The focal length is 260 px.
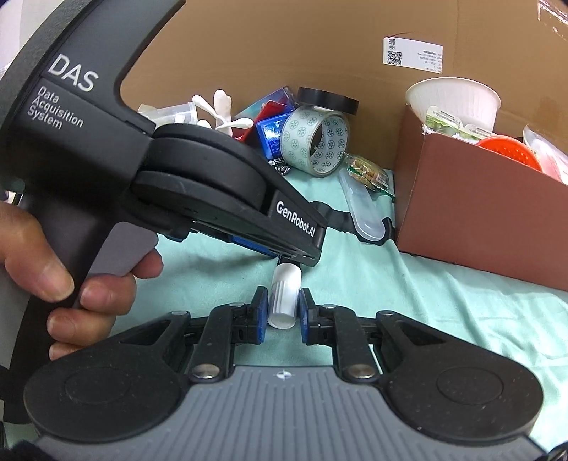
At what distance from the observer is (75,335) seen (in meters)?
0.081

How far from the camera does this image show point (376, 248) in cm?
21.4

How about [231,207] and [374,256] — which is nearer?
[231,207]

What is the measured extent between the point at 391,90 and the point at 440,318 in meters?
0.257

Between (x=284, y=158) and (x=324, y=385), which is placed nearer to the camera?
(x=324, y=385)

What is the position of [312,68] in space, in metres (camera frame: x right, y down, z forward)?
(0.031, -0.213, 0.278)

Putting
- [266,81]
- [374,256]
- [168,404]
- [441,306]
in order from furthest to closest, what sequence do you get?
1. [266,81]
2. [374,256]
3. [441,306]
4. [168,404]

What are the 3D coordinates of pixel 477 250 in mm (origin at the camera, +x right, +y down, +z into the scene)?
(157, 9, 178)

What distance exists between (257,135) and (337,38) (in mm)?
167

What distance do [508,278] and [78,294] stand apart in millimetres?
305

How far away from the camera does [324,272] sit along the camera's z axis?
20.0 centimetres

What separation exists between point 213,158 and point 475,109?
0.258 m

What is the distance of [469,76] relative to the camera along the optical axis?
0.211 m

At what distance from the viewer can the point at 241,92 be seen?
33.4 centimetres

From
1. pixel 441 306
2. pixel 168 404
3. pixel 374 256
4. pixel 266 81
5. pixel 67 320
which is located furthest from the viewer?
pixel 266 81

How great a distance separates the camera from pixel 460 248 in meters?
0.184

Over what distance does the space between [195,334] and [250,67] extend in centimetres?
35.2

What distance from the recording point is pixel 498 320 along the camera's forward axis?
14.5cm

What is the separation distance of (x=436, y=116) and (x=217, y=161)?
0.187 meters

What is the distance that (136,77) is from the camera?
38.1cm

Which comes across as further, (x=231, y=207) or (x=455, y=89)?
(x=455, y=89)

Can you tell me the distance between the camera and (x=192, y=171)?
0.259 feet

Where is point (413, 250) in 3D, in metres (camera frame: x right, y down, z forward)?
(0.105, 0.009, 0.204)
